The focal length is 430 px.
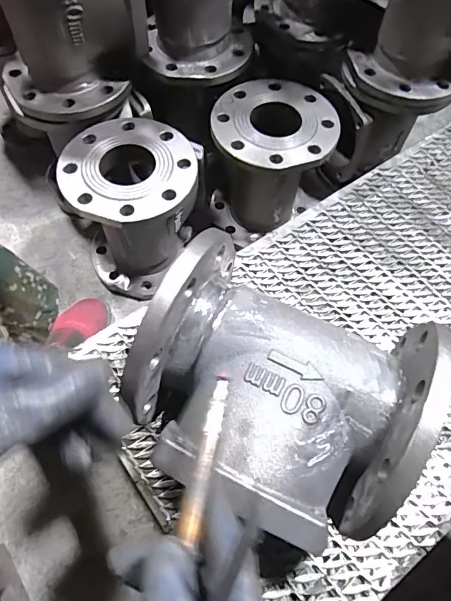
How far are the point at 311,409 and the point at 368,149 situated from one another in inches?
24.24

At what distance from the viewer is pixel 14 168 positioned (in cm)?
89.0

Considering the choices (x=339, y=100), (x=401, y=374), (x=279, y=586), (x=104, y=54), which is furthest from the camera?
(x=339, y=100)

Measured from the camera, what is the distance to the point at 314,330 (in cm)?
35.5

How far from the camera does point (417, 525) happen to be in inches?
16.69

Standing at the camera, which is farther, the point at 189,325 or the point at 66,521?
the point at 66,521

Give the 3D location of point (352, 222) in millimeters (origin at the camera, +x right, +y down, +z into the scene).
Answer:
(176, -107, 602)

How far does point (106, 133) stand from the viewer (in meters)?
0.642

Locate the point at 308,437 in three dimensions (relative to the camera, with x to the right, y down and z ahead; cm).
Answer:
(6.2, 10.3, 31.8)

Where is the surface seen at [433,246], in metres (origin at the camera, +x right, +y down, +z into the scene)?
(0.279, -0.073, 0.585)

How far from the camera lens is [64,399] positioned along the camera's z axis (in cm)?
24.4

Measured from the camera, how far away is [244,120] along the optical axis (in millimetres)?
665

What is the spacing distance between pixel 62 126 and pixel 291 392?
546 mm

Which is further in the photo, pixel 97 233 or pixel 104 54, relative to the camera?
pixel 97 233

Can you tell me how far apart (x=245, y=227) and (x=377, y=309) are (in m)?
0.348

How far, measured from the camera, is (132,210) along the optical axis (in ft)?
1.897

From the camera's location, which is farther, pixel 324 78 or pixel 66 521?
pixel 324 78

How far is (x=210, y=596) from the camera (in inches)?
8.15

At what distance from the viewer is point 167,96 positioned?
2.310ft

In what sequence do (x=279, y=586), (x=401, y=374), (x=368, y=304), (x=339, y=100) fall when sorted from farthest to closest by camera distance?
(x=339, y=100) > (x=368, y=304) > (x=279, y=586) > (x=401, y=374)

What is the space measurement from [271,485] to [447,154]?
57.8cm

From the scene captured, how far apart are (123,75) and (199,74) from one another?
0.115 metres

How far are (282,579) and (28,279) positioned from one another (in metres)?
0.415
